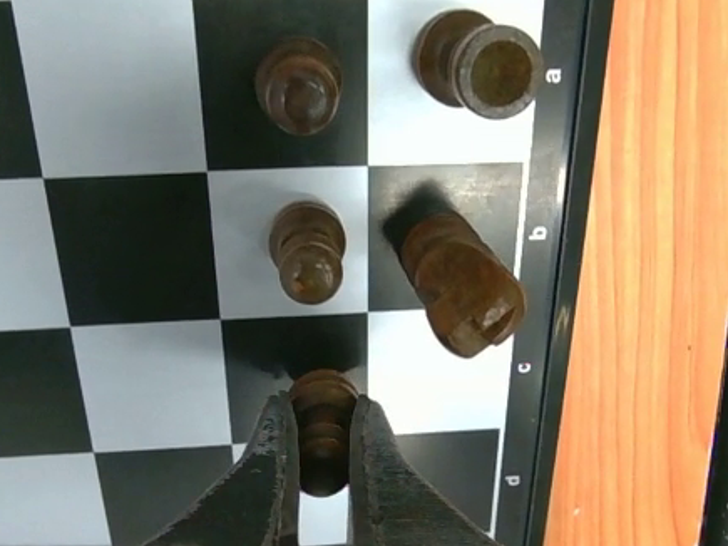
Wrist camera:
1. How much distance lies between the surface at (412, 392) and the surface at (342, 376), point to point?
2.0 cm
2. Measure how far the surface at (82, 201) and the surface at (159, 453) are from each other.
6.0 cm
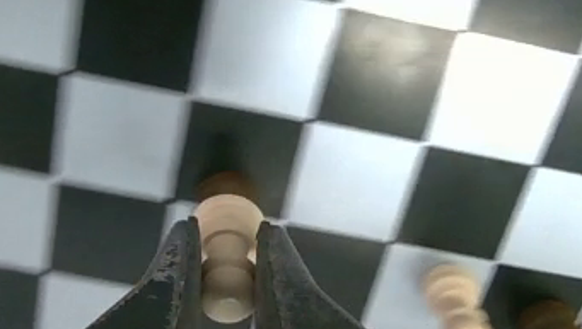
3. How much distance lies between the surface at (19, 167) and the surface at (118, 7), point to point?
5.4 cm
4. Measure how far the surface at (531, 265) and the surface at (263, 140) are from each other.
8.7 cm
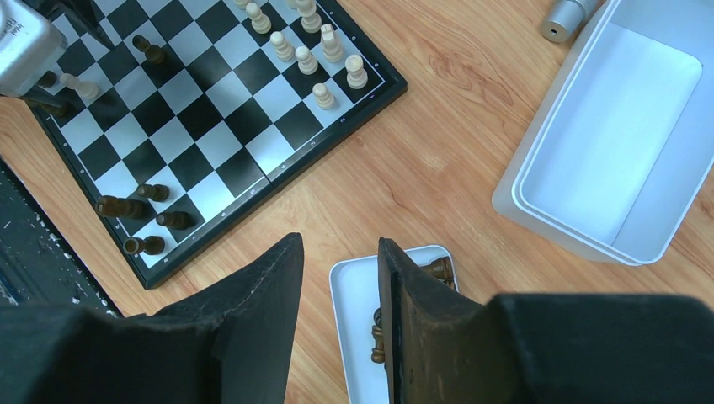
5. How much distance lies between the surface at (453, 34) and the surface at (266, 98), point to point?
17.4 cm
6. Measure how far the surface at (523, 115) and the surface at (34, 23) are from each other.
32.1 cm
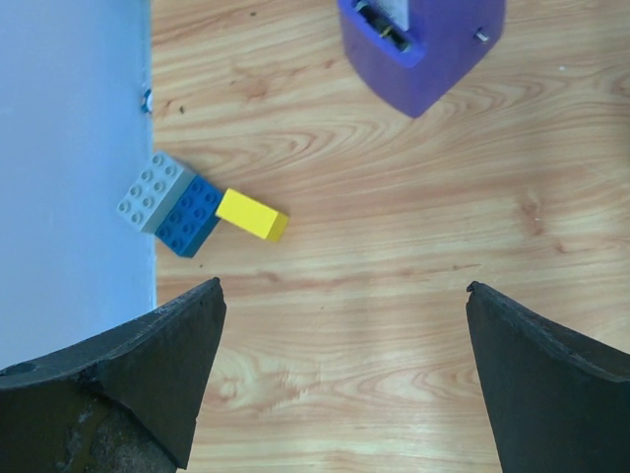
7. How much distance lies between the surface at (73, 245) and the surface at (150, 377), point to point?
30.4 cm
8. Measure how far the surface at (39, 315) and the surface at (414, 432) are from each other.
28.8 cm
